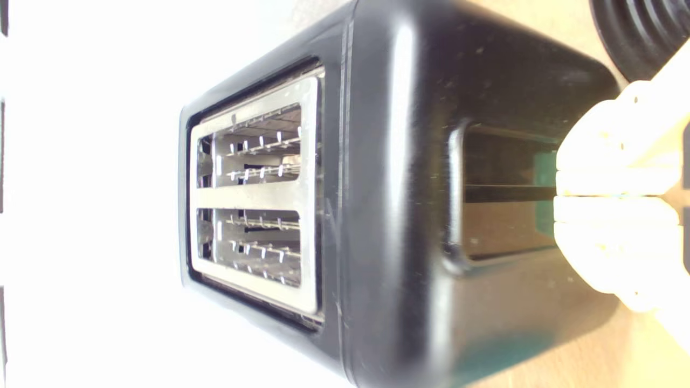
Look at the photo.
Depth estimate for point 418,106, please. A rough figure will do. About 220 millimetres.
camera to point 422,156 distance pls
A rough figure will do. About 218 millimetres.
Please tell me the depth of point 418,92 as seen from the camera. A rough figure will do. About 221 millimetres.
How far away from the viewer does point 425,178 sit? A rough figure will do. About 218 millimetres.
